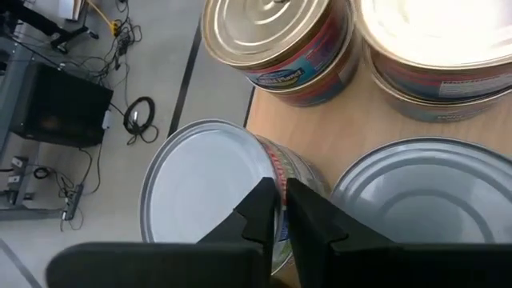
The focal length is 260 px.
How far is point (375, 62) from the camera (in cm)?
12.7
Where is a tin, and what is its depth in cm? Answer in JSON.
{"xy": [276, 39], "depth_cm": 13.8}
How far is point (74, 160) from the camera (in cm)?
208.6
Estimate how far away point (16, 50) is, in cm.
171.7
